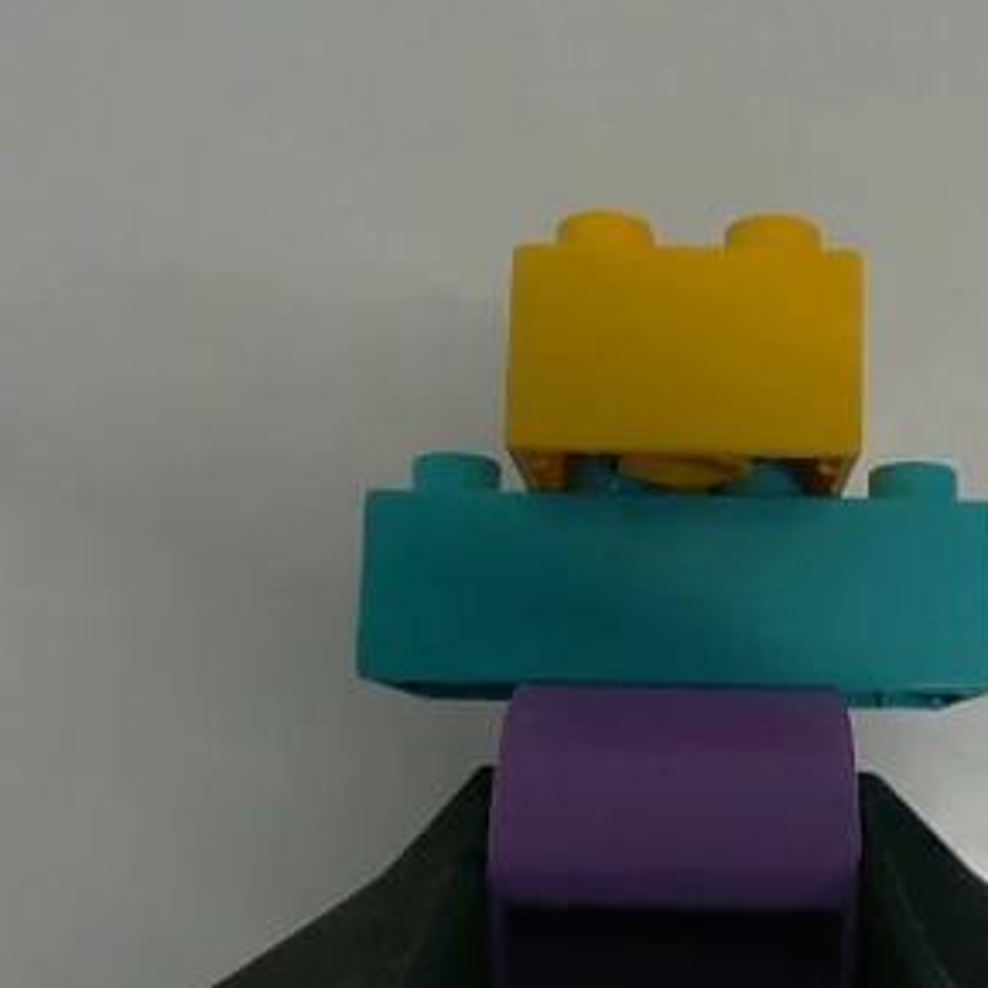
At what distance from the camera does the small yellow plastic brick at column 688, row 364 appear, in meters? 0.122 m.
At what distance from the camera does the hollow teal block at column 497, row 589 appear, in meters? 0.133 m.
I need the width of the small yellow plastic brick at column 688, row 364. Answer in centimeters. 2.2 cm.
